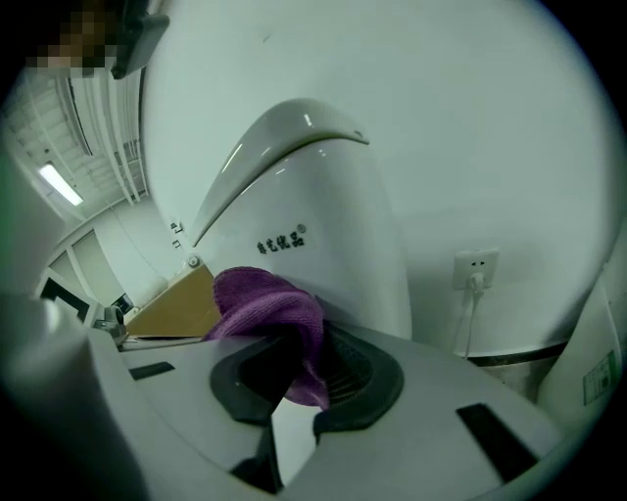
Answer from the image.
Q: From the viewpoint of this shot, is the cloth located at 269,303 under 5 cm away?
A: no
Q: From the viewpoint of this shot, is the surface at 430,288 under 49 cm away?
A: yes
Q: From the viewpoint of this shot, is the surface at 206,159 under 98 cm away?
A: yes
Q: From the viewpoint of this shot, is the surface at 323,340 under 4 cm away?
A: no
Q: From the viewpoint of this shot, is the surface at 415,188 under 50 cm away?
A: yes
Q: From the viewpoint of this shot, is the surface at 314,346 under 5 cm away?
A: no
